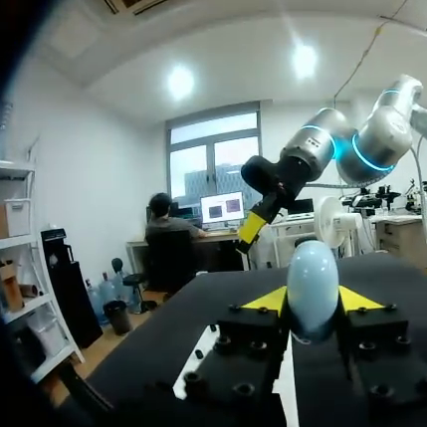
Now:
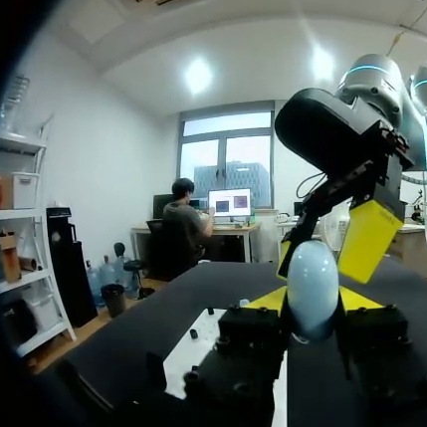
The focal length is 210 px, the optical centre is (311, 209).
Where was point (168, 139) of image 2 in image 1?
[156, 149]
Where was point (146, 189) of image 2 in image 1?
[138, 201]
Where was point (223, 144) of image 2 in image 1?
[211, 149]
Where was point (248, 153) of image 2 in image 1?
[237, 155]
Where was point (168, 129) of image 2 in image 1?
[155, 139]
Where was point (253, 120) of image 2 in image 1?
[239, 122]
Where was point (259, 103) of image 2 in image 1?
[244, 104]
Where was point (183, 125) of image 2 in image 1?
[170, 133]
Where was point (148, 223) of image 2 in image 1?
[144, 236]
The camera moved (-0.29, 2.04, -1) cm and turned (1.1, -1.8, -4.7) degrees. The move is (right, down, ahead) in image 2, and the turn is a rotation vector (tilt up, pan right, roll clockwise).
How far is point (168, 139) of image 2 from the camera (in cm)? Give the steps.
Same point in image 1: (156, 149)
Lens distortion: too large to triangulate
Depth by eye ≈ 267.4 cm
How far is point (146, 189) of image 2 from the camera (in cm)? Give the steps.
Same point in image 1: (138, 201)
Lens distortion: too large to triangulate
Depth by eye ≈ 222.5 cm
